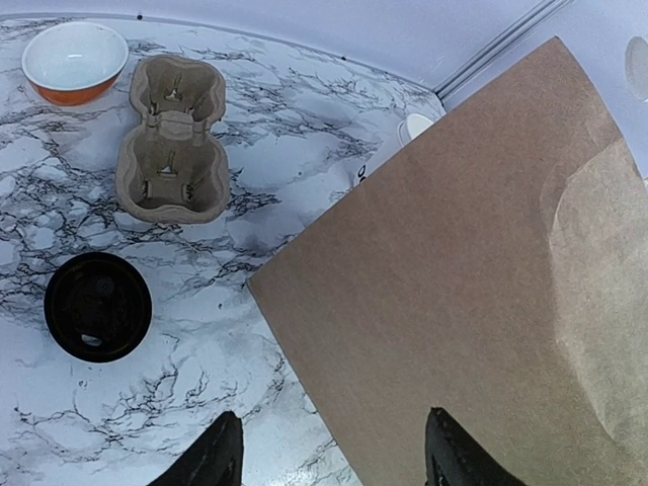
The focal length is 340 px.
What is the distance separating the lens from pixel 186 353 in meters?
0.27

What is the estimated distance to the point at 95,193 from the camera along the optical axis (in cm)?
26.8

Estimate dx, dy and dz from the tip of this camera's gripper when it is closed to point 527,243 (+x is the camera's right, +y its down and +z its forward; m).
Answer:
(0.086, -0.056, 0.042)

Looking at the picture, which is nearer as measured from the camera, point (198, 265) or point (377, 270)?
point (377, 270)

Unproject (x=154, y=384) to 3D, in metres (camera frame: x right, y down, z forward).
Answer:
(-0.145, 0.111, 0.242)

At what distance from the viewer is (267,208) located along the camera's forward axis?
374mm

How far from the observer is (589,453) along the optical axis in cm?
12.7

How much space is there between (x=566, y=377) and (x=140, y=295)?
0.29 meters

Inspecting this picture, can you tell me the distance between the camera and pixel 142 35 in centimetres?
36.1

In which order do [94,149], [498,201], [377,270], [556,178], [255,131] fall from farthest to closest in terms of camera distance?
[255,131], [94,149], [377,270], [498,201], [556,178]

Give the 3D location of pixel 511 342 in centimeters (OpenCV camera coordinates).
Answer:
(9.2, 4.7, 15.2)

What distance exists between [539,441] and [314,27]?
0.68 metres

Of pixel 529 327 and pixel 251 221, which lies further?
pixel 251 221

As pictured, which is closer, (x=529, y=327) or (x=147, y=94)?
(x=529, y=327)

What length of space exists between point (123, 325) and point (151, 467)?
4.68 inches

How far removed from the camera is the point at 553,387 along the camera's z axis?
5.46 inches

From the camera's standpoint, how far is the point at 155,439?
222 mm

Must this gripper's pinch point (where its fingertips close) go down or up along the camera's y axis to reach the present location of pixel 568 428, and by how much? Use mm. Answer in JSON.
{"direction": "down", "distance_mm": 43}

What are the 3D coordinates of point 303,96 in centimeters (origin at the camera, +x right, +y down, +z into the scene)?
(-4.1, -23.5, 49.0)

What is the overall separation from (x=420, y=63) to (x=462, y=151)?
0.73 m

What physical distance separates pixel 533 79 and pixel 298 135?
0.37 metres

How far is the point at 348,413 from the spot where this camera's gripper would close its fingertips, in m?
0.21

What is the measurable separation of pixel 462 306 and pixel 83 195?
32.4cm

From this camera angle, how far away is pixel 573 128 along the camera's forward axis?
106 mm

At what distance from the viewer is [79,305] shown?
0.22 m

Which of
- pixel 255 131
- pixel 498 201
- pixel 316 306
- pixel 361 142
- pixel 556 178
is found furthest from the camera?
pixel 361 142

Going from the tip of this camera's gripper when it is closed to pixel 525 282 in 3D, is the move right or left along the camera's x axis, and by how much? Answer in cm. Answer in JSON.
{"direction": "right", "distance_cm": 8.9}
